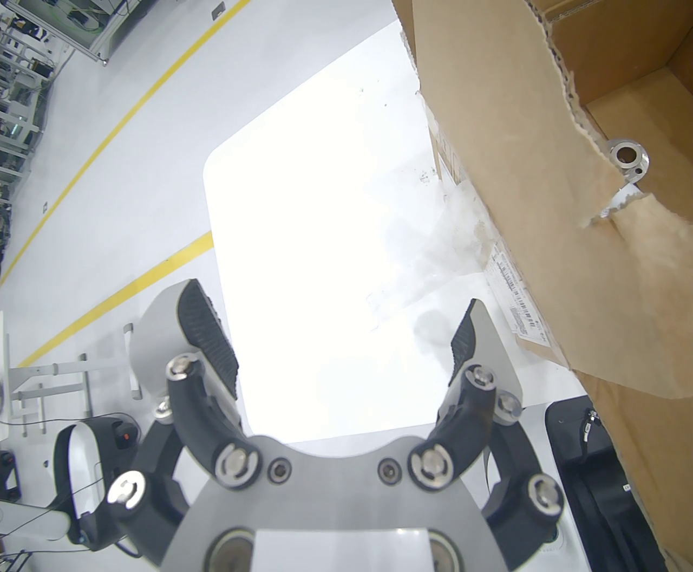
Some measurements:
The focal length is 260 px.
Operator: Point column 514, row 151 is it farther from camera than point column 321, row 88? Yes or no?
Robot: No.
Operator: What distance is there between point column 272, row 30 and point column 321, row 88?
Robot: About 140.4cm.
Operator: I need to know which is nearer the camera, point column 276, row 165 or point column 418, row 428.
Robot: Point column 418, row 428.
